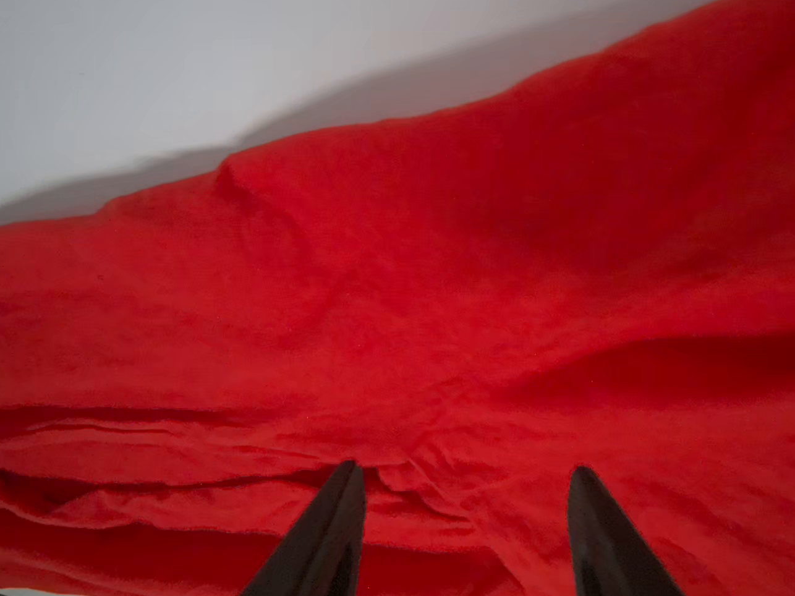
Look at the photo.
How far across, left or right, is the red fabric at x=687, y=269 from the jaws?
Around 6.9 cm right.
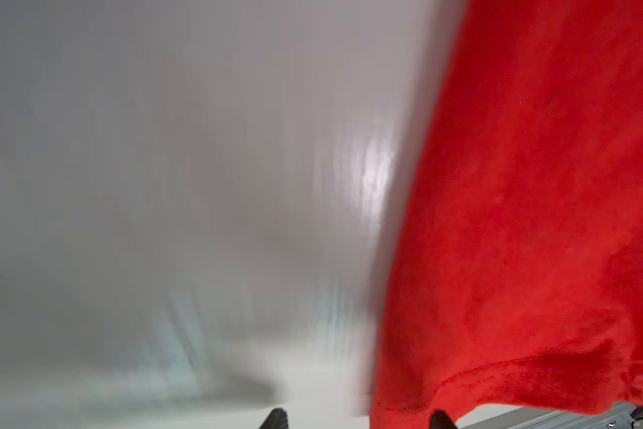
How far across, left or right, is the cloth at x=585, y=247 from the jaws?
Around 7.0 cm right.
